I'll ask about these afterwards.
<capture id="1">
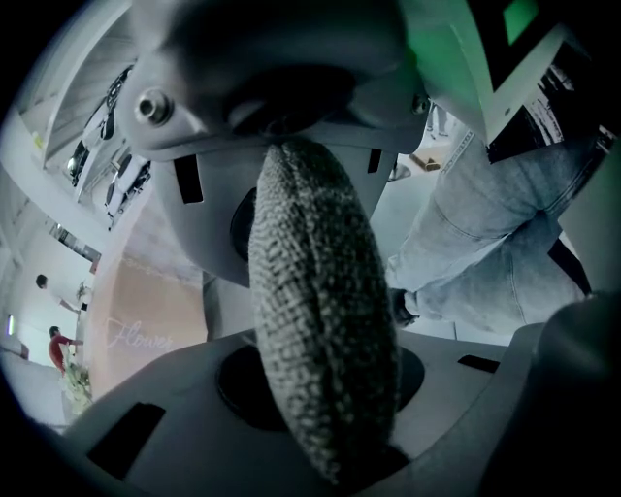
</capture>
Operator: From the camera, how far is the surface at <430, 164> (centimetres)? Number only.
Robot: 132
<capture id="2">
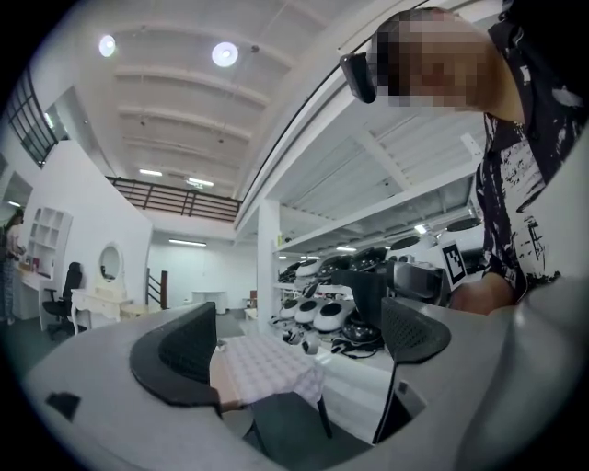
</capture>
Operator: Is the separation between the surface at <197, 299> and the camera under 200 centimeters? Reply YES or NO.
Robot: NO
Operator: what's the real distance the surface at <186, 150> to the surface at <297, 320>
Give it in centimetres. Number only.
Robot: 725
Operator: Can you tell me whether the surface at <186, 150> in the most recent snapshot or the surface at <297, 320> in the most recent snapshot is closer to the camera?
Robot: surface at <297, 320> in the most recent snapshot
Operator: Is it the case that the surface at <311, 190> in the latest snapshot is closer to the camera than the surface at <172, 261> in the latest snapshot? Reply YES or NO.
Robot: YES
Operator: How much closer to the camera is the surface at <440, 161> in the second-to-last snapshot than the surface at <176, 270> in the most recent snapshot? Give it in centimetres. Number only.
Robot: 248
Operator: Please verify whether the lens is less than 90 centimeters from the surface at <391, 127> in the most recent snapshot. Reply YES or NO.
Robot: NO
